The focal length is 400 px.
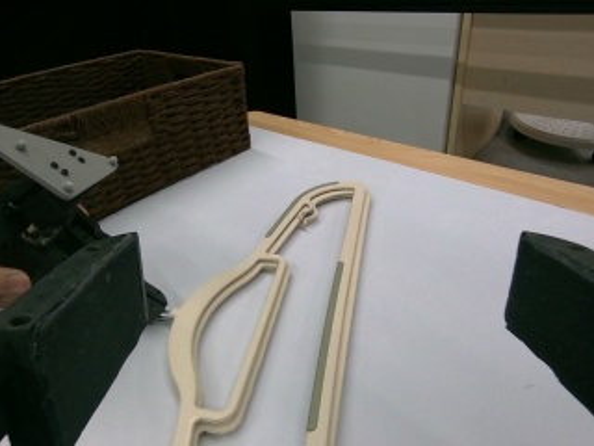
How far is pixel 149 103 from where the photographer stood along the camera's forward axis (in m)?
0.447

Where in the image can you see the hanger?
(268, 279)

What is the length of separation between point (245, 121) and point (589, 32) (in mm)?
1145

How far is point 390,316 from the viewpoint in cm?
30.5

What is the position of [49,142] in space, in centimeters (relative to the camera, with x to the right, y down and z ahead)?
(-16.1, -5.3, 25.8)

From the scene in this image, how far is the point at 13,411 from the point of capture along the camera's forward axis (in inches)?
2.33

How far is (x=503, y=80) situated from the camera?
1.351 m

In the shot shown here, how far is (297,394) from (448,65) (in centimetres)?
142.8

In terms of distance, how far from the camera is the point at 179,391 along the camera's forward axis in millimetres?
262

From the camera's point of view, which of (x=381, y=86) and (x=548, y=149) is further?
(x=548, y=149)

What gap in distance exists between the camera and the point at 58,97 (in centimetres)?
59.8

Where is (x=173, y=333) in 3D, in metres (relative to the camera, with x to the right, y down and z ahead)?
(-0.092, 0.083, 0.300)

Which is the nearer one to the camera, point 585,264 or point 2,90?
point 585,264

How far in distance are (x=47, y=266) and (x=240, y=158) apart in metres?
0.328

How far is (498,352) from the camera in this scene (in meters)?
0.271

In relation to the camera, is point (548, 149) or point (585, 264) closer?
point (585, 264)

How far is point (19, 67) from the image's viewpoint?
3.292ft

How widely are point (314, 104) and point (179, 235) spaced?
1.533m

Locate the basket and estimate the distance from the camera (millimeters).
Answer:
(177, 103), 472 millimeters
